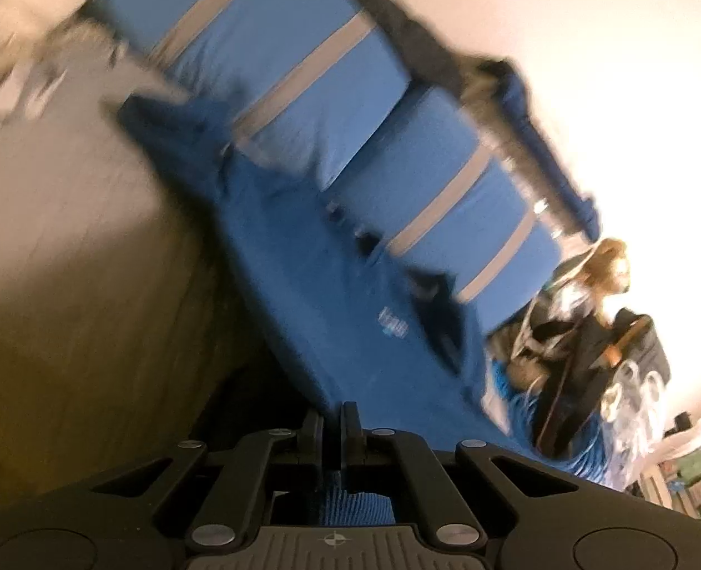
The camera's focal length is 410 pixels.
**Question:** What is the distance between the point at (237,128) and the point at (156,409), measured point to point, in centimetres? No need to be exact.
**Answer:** 53

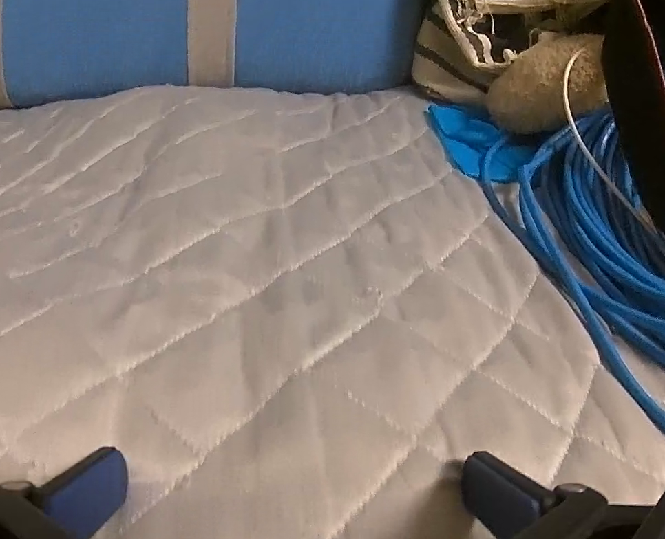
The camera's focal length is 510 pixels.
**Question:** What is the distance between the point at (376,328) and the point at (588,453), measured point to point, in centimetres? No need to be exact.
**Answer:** 10

